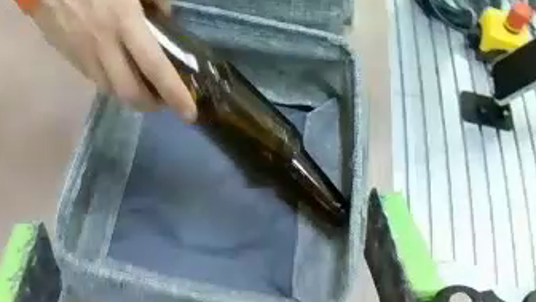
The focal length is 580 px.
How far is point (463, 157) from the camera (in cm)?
72.4
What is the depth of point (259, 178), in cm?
52.0
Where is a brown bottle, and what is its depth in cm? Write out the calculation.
Pixel: (248, 131)
Edges: (230, 135), (266, 98)
Span in pixels = √((266 - 230)² + (135 - 98)²) = 52 px
True span ≈ 4.6 cm
Distance from the camera = focal length × true span / span in pixels = 580 × 4.6 / 52 = 51.3 cm
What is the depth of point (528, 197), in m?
0.683
